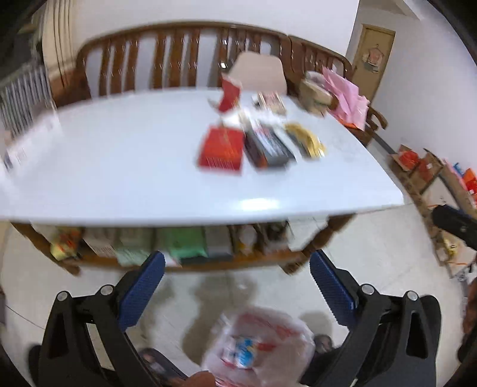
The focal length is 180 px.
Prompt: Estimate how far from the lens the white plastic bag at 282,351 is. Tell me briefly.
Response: Roughly 38.2 cm from the viewpoint.

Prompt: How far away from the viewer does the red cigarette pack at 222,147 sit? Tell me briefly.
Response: Around 23.5 cm.

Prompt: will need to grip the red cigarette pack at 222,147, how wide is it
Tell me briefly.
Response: Somewhere near 5.4 cm.

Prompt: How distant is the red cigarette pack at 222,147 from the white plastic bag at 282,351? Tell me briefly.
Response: About 55.0 cm, straight-line.

